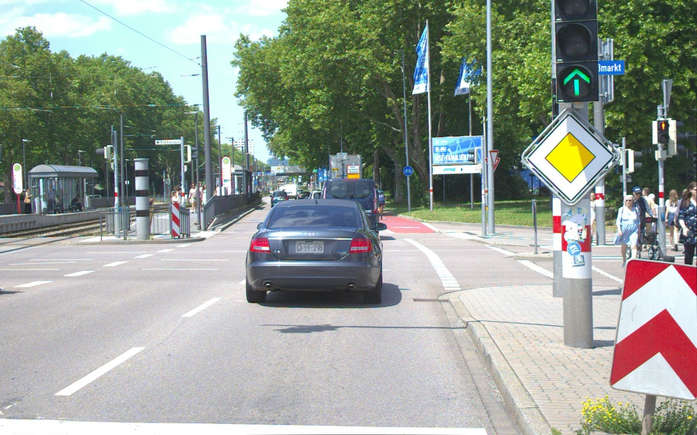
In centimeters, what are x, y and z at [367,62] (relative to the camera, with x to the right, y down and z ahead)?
(130, -890, 7402)

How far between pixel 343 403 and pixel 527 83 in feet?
152

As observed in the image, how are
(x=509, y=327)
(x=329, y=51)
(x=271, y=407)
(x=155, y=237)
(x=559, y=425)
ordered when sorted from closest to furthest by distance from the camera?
(x=559, y=425), (x=271, y=407), (x=509, y=327), (x=155, y=237), (x=329, y=51)

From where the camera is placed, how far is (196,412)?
8655 mm

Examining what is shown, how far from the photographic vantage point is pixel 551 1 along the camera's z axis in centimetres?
6439

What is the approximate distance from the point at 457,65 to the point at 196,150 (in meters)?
36.0

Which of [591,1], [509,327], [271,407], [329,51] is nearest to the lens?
[271,407]

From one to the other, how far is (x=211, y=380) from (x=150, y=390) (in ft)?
2.32

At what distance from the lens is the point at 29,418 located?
832cm

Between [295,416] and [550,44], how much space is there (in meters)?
51.8

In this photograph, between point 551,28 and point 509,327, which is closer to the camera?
point 509,327

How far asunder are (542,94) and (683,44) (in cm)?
627

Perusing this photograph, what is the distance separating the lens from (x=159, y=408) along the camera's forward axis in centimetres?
883

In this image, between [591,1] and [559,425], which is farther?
[591,1]

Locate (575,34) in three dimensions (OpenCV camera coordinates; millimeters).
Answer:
(9899, -7652, 53718)

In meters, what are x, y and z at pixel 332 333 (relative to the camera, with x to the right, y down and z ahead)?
(-0.15, 1.32, 13.70)

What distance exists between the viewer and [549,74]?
176 feet

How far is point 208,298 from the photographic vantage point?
1768 centimetres

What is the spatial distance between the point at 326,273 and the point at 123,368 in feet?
16.9

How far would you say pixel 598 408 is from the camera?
748cm

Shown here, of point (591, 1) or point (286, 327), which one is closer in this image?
point (286, 327)

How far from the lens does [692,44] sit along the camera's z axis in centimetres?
5125

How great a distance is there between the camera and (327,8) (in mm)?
77793
